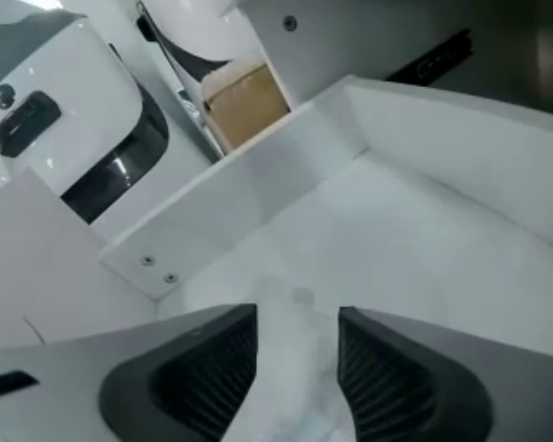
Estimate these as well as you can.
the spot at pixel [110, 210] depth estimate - 0.59 m.
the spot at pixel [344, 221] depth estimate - 0.22 m.
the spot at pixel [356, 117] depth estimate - 0.24 m.
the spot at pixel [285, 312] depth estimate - 0.20 m.
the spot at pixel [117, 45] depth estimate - 0.95 m.
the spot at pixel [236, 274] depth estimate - 0.25 m.
